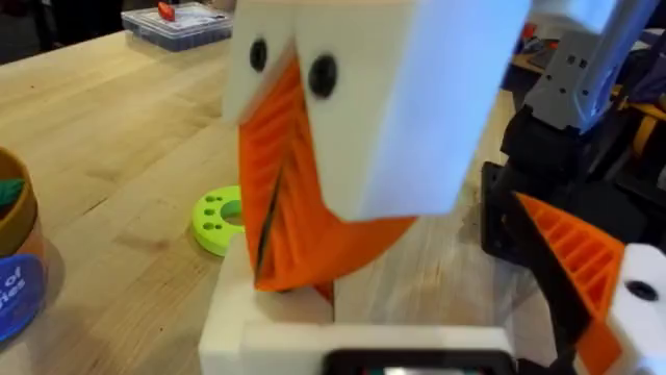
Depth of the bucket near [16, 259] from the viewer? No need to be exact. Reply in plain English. The depth is 23 centimeters.
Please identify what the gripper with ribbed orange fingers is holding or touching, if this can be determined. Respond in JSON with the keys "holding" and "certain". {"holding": null, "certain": false}
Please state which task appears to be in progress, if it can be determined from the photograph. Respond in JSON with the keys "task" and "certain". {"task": "operating a gripper over a wooden table; the specific goal is unclear", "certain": false}
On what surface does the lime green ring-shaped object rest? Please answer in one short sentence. The lime green ring-shaped object rests on a light wooden tabletop.
